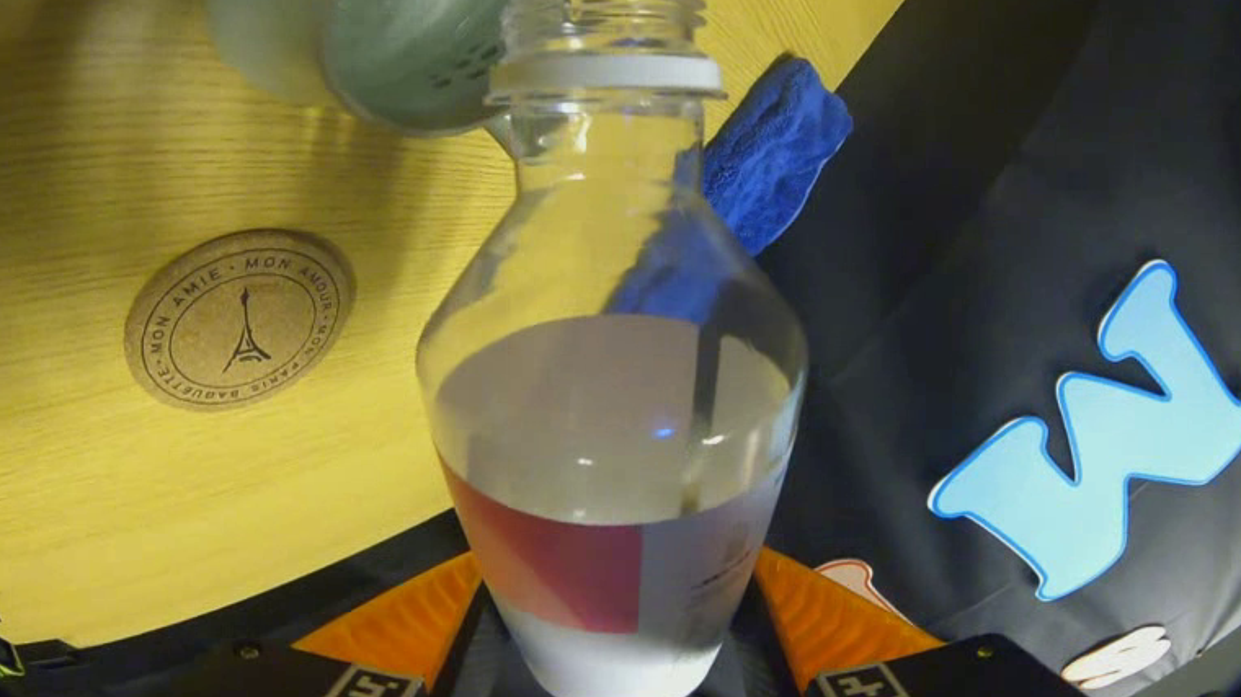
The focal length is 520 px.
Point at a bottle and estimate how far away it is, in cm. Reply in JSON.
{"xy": [608, 350], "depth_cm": 6.8}
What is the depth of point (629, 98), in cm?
6.4
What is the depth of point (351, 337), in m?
0.253
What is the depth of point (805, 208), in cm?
45.8
